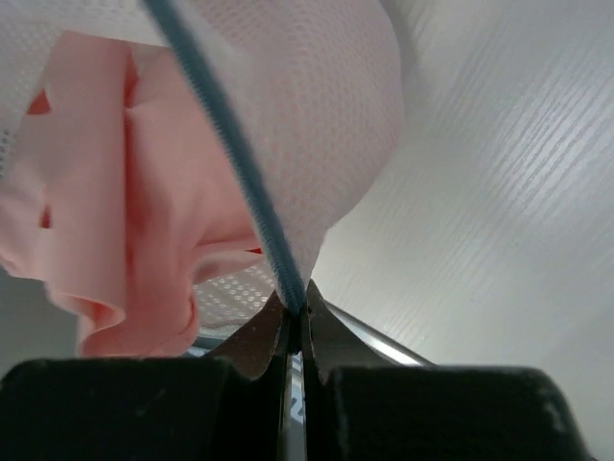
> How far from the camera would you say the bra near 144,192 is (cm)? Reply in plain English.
The bra near 144,192 is at a depth of 15.6cm.
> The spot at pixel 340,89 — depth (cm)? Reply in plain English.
From the viewpoint of this photo, the spot at pixel 340,89 is 12.5cm away.
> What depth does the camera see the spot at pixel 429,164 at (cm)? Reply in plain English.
Measured from the camera, the spot at pixel 429,164 is 20.4cm away.
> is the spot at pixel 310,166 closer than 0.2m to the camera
Yes.
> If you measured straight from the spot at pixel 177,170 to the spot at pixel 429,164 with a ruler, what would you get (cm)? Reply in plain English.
The segment joining the spot at pixel 177,170 and the spot at pixel 429,164 has a length of 13.0cm.
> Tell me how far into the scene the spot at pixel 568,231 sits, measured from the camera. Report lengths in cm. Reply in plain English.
The z-distance from the camera to the spot at pixel 568,231 is 19.4cm.
